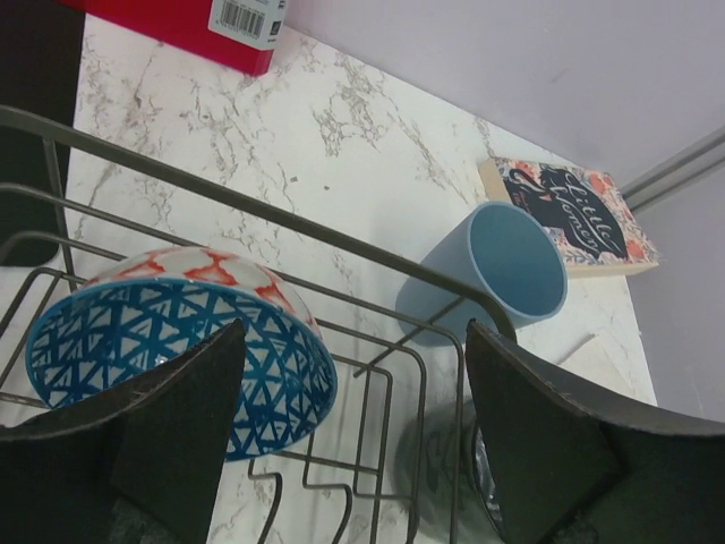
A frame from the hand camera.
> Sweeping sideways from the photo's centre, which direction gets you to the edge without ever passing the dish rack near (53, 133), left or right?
right
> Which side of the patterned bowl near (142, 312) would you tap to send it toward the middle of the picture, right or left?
left
